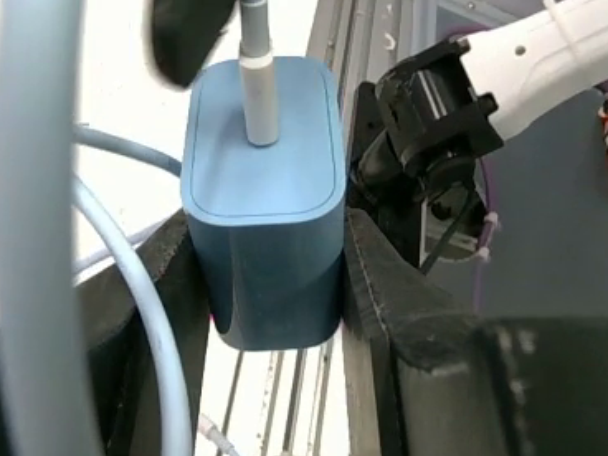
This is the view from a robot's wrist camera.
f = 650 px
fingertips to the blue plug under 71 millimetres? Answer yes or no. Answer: yes
